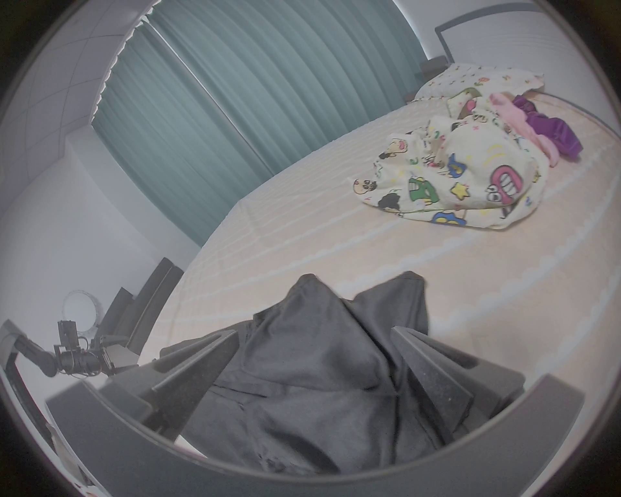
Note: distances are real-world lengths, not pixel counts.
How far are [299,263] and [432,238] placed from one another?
0.207 m

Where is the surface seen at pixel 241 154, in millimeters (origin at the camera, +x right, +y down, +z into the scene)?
(-660, -906, 1407)

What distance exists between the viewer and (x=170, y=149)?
1.302 metres

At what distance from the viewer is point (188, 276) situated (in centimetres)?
70.1

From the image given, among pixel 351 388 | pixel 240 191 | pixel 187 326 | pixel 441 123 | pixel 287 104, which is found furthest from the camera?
pixel 240 191

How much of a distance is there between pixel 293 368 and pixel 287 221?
0.352m

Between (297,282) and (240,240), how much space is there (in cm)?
38.8

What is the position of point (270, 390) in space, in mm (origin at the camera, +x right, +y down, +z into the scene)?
(-43, 153, 146)

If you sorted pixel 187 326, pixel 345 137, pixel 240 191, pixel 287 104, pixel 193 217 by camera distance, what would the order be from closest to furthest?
pixel 187 326 → pixel 345 137 → pixel 287 104 → pixel 240 191 → pixel 193 217

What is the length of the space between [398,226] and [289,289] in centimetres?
18.8

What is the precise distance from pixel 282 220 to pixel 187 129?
1748mm

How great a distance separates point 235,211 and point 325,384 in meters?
1.161

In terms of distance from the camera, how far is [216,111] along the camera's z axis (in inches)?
43.98

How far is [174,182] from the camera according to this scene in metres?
1.591

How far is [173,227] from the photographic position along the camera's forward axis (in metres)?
1.925

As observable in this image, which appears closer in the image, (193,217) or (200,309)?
(200,309)

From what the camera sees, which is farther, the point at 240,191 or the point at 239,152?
the point at 240,191

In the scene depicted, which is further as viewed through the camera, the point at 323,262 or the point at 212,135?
the point at 212,135

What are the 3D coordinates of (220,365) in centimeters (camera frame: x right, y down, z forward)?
(-4.5, 5.8, 6.7)

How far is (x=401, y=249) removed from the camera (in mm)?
195

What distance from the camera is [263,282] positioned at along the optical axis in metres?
0.310

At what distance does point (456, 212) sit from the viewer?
0.154m

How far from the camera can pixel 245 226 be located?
65.1cm
